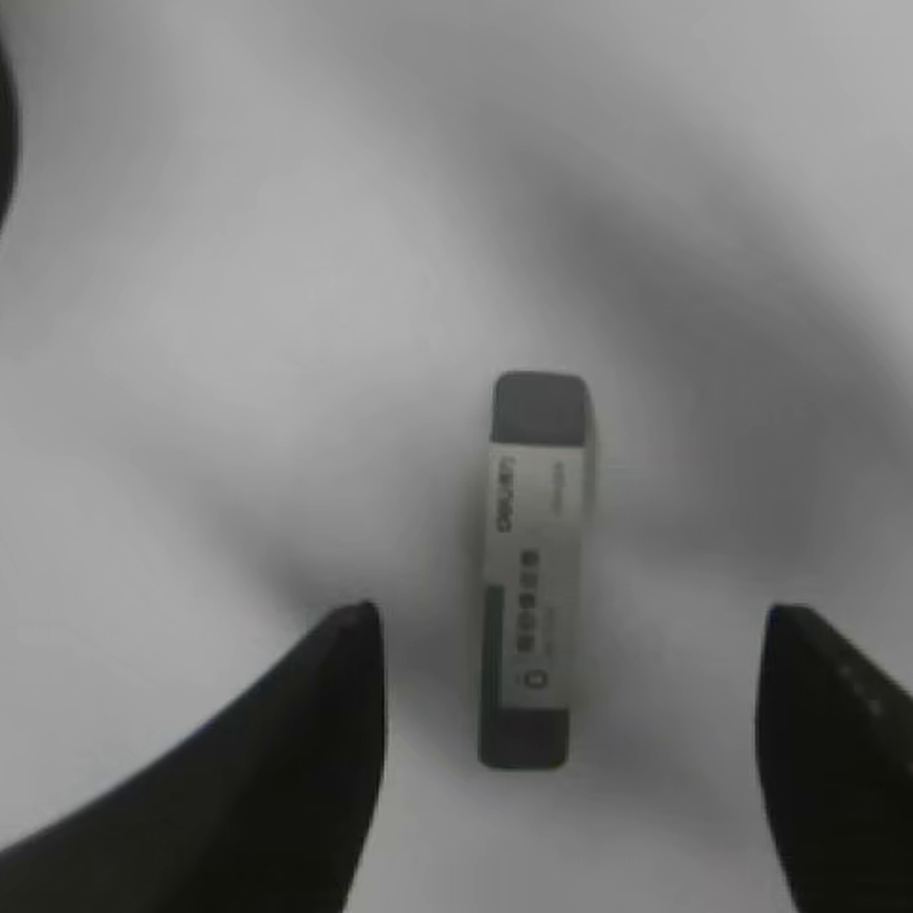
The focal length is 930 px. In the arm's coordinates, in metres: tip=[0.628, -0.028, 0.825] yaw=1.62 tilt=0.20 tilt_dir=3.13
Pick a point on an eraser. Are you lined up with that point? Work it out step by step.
Eraser: pixel (537, 573)
Where the gripper would land: (565, 598)
Offset right in the image: about -0.005 m
Offset up in the image: about 0.004 m
Image right, in the arm's axes = (cos(yaw), sin(yaw)) = (cos(1.62), sin(1.62)) = (-0.049, 0.999)
Image up, in the arm's axes = (-sin(yaw), cos(yaw)) = (-0.999, -0.049)
Move = offset right * image right + offset up * image up = -0.005 * (-0.049, 0.999) + 0.004 * (-0.999, -0.049) = (-0.004, -0.005) m
New position = tip + move = (0.628, -0.028) + (-0.004, -0.005) = (0.624, -0.033) m
Distance to move = sqrt((-0.004)^2 + (-0.005)^2) = 0.006 m
Lined up (within 0.02 m)? 0.006 < 0.02, so yes
